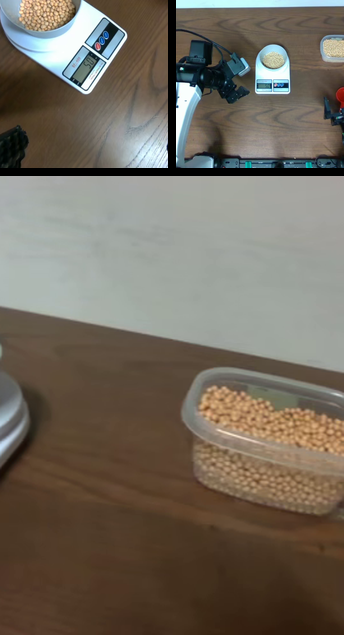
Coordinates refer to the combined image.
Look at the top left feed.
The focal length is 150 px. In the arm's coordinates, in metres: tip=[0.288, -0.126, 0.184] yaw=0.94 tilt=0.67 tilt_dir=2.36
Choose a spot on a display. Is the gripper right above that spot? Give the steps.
Display: at (87, 66)
Where the gripper would land: (85, 122)
Offset right in the picture ≈ 0.000 m
Offset up in the picture ≈ 0.102 m
Picture right, in the arm's axes = (cos(yaw), sin(yaw)) = (cos(0.94), sin(0.94)) = (0.590, 0.808)
Picture up, in the arm's axes = (-sin(yaw), cos(yaw)) = (-0.808, 0.590)
Move = offset right × picture right + offset up × picture up = 0.000 × (0.590, 0.808) + 0.102 × (-0.808, 0.590) = (-0.082, 0.060) m
Goal = tip + move = (0.288, -0.126) + (-0.082, 0.060) = (0.206, -0.066) m
Distance to move = √((-0.082)² + 0.060²) = 0.102 m
Lined up (within 0.02 m)? 0.102 ≥ 0.02, so no
